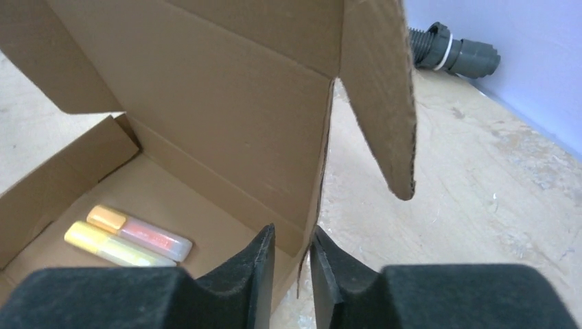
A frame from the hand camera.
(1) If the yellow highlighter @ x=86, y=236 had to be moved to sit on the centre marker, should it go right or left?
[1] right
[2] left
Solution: 1
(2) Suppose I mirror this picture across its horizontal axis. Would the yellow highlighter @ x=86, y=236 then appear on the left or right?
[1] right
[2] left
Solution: 2
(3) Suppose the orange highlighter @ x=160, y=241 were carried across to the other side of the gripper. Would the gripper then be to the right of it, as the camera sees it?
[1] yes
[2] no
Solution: 2
